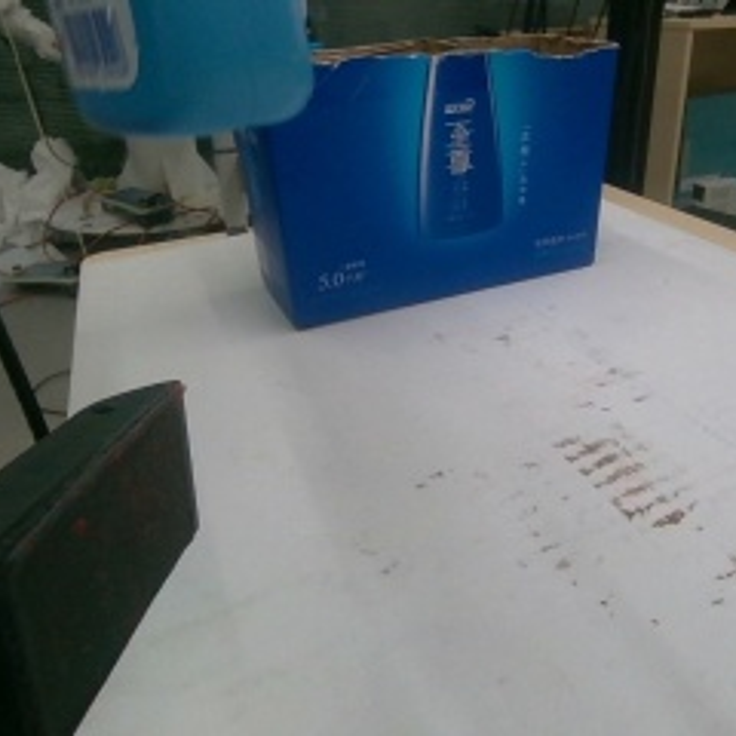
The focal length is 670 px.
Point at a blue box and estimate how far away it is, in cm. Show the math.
Pixel: (424, 182)
Endpoints: (419, 45), (459, 290)
Apparent size = sqrt((459 - 419)^2 + (290 - 45)^2) = 248 px
Actual size ≈ 18.8 cm
Depth = focal length * actual size / apparent size = 670 * 18.8 / 248 = 50.8 cm
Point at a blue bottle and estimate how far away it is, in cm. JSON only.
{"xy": [185, 69], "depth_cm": 22.3}
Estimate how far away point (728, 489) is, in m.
0.336
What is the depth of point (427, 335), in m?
0.505
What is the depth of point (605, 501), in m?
0.333
